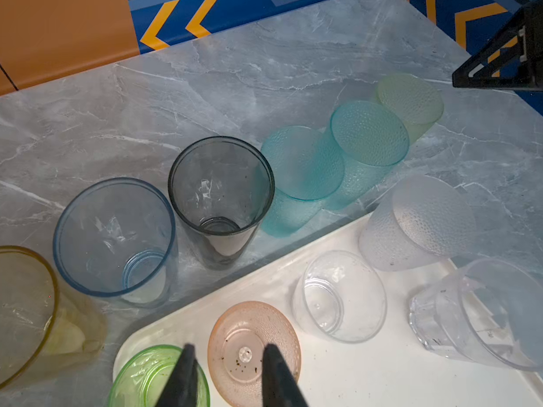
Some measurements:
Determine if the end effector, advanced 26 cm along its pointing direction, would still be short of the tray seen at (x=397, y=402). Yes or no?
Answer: no
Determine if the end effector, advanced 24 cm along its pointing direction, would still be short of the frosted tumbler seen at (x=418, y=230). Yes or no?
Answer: no
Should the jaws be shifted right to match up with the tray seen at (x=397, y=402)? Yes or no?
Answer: yes
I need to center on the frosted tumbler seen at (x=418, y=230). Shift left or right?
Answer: right
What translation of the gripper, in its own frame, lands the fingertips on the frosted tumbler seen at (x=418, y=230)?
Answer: right 17.1 cm, then down 5.9 cm, then forward 15.9 cm
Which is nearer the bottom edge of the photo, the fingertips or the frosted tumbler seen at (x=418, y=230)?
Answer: the fingertips
